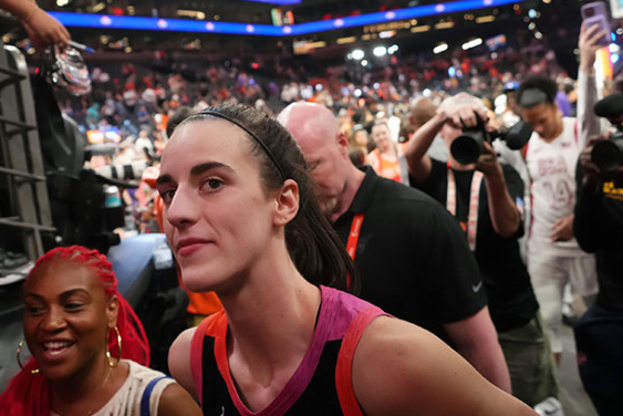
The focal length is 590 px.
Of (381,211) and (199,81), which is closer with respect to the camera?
(381,211)

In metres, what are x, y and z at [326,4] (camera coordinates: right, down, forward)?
(0.92, -12.75, 36.05)

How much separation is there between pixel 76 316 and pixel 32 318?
0.13m

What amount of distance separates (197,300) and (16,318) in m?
1.36

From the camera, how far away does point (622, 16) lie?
28.9 ft

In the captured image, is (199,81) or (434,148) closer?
(434,148)

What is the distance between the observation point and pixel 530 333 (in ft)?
11.1

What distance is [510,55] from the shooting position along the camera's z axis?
34631mm

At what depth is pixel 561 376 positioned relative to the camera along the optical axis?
16.2ft

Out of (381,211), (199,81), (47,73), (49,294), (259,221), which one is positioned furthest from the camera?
(199,81)

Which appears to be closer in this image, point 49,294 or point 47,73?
point 49,294

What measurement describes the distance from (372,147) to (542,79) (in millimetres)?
3799

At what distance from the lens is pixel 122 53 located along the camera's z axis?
1022 inches

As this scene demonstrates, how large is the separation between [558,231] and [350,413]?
3281 mm

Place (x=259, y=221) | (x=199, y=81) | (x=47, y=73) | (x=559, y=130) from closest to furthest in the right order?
(x=259, y=221), (x=47, y=73), (x=559, y=130), (x=199, y=81)

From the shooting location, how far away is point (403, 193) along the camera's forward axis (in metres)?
2.30

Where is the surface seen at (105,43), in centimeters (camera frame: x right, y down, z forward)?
(-956, -764, 2624)

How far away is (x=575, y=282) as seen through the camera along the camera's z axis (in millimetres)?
4339

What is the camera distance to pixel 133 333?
6.79 ft

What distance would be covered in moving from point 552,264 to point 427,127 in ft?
6.94

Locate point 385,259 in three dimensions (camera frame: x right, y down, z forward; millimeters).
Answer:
(263, 181, 2158)

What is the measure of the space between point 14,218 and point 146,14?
2692 cm

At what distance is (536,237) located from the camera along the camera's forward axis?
4.55m
